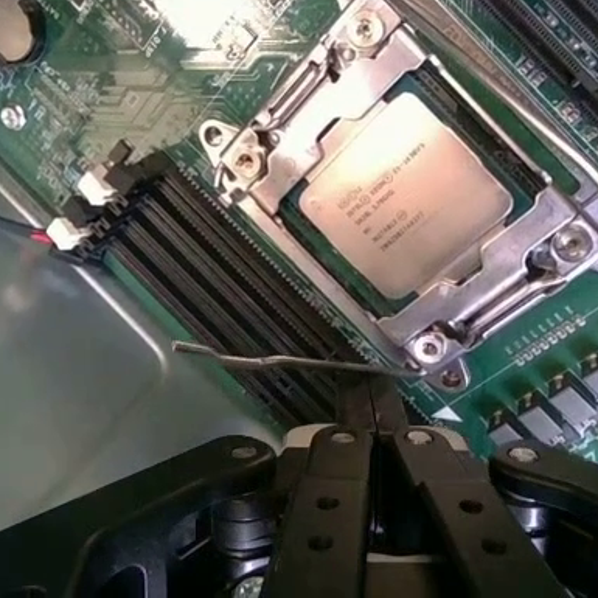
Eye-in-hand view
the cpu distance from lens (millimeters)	152
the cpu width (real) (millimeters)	43
